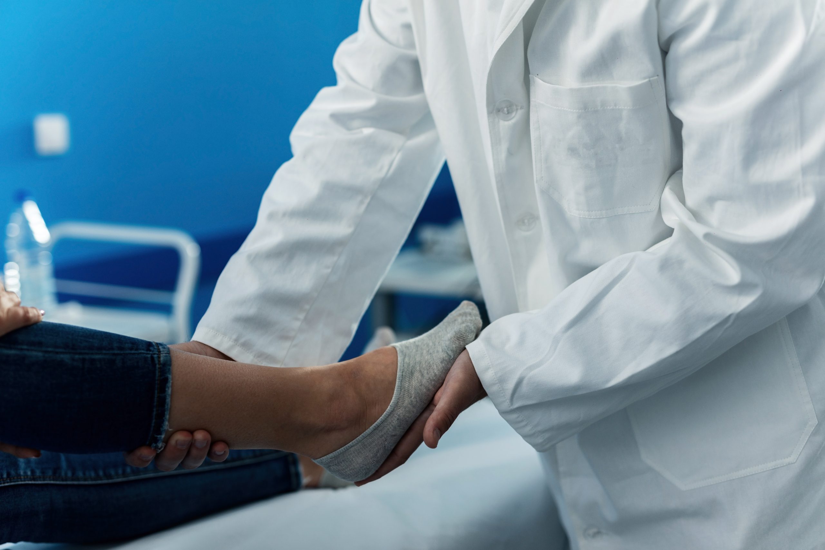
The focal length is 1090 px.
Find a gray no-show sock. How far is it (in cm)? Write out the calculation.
Position in the image: (407, 392)
Edge pixels: (343, 478), (473, 303)
Span in the image = √((473 - 343)² + (478 - 303)²) = 218 px
True span ≈ 23.0 cm
Depth = focal length · true span / span in the image = 1090 · 23.0 / 218 = 115.0 cm
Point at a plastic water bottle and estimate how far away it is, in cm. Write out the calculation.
Position in the image: (29, 255)
Edge pixels: (21, 191), (36, 307)
Span in the image = √((36 - 21)² + (307 - 191)²) = 117 px
True span ≈ 24.4 cm
Depth = focal length · true span / span in the image = 1090 · 24.4 / 117 = 227.3 cm
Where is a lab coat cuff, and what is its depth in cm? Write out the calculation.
Position in the image: (501, 395)
Edge pixels: (469, 345), (539, 451)
Span in the image = √((539 - 469)² + (451 - 345)²) = 127 px
True span ≈ 12.9 cm
Depth = focal length · true span / span in the image = 1090 · 12.9 / 127 = 110.7 cm
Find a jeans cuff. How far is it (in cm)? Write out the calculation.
Position in the image: (161, 397)
Edge pixels: (158, 451), (164, 344)
Span in the image = √((164 - 158)² + (451 - 344)²) = 107 px
True span ≈ 10.1 cm
Depth = focal length · true span / span in the image = 1090 · 10.1 / 107 = 102.9 cm
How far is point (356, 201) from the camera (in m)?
1.279
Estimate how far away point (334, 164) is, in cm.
127.3
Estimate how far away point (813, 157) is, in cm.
98.9
